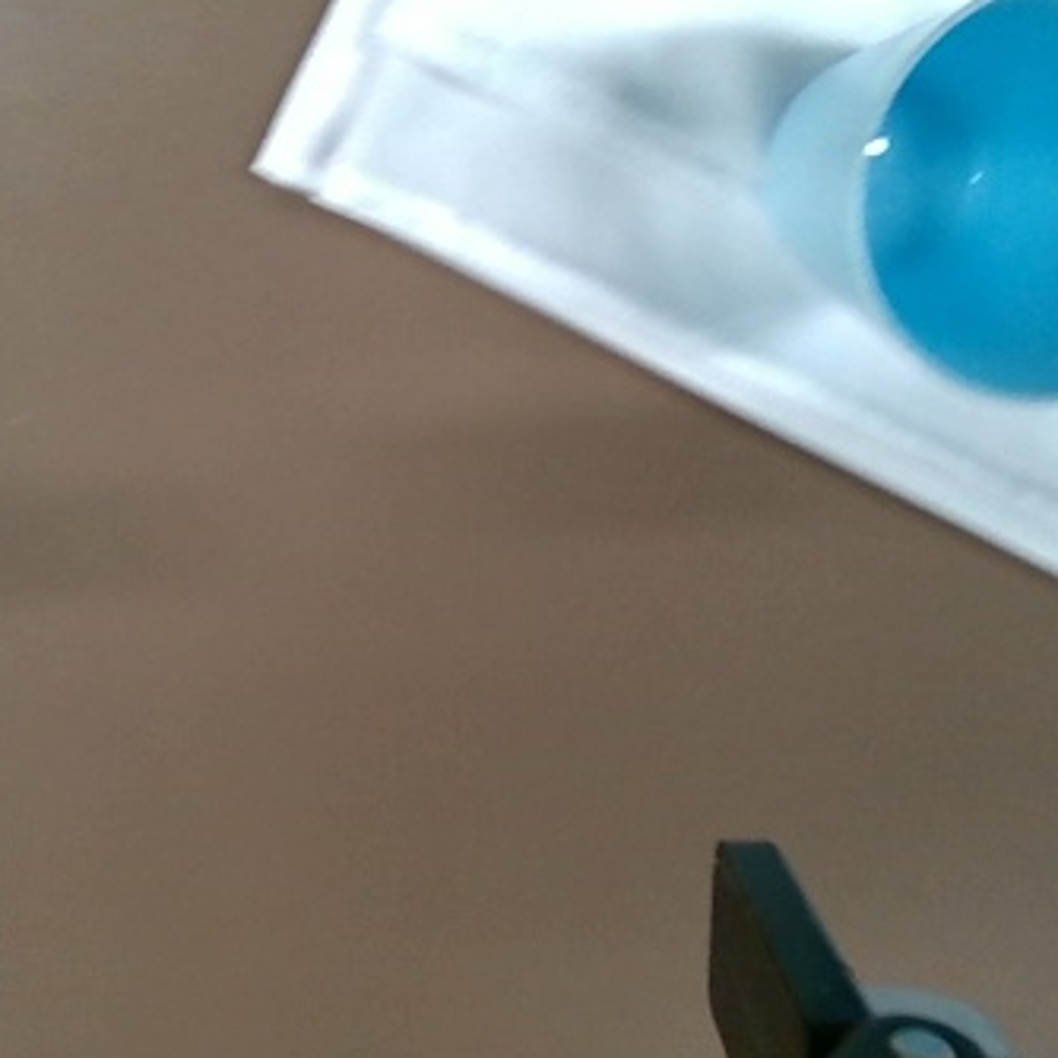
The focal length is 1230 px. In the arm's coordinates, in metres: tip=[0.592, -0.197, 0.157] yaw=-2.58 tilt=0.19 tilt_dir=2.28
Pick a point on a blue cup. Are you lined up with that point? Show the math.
Blue cup: at (1056, 182)
Going straight down, the gripper lands at: (373, 501)
Offset right in the picture: about 0.154 m
Offset up in the picture: about 0.081 m
Picture right, in the arm's axes = (cos(yaw), sin(yaw)) = (cos(-2.58), sin(-2.58)) = (-0.846, -0.533)
Picture up, in the arm's axes = (-sin(yaw), cos(yaw)) = (0.533, -0.846)
Move = offset right * picture right + offset up * picture up = 0.154 * (-0.846, -0.533) + 0.081 * (0.533, -0.846) = (-0.087, -0.151) m
Target = tip + move = (0.592, -0.197) + (-0.087, -0.151) = (0.505, -0.348) m
Length of the move = sqrt((-0.087)^2 + (-0.151)^2) = 0.174 m
Lined up (within 0.02 m)? 0.174 >= 0.02, so no
